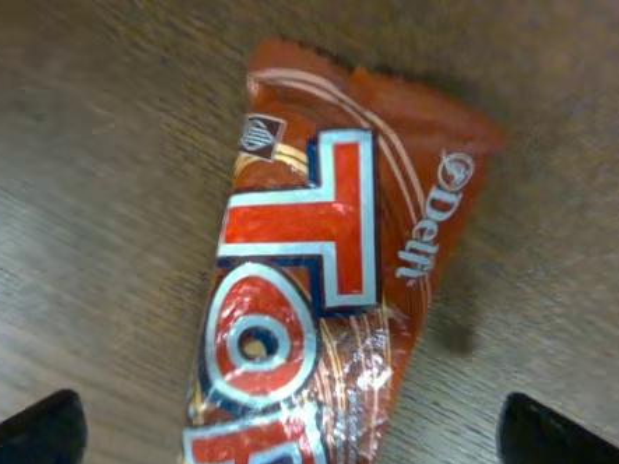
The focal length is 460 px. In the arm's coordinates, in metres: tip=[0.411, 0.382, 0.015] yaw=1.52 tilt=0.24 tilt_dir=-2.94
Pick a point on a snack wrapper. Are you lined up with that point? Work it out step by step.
Snack wrapper: pixel (359, 165)
Going straight down, the gripper lands at: (288, 413)
Offset right in the image ≈ 0.013 m
Offset up in the image ≈ 0.051 m
Image right, in the arm's axes = (cos(yaw), sin(yaw)) = (cos(1.52), sin(1.52)) = (0.051, 0.999)
Image up, in the arm's axes = (-sin(yaw), cos(yaw)) = (-0.999, 0.051)
Move = offset right * image right + offset up * image up = 0.013 * (0.051, 0.999) + 0.051 * (-0.999, 0.051) = (-0.050, 0.016) m
Target = tip + move = (0.411, 0.382) + (-0.050, 0.016) = (0.361, 0.398) m
Length of the move = sqrt((-0.050)^2 + 0.016^2) = 0.052 m
Lined up (within 0.02 m)? 0.052 >= 0.02, so no
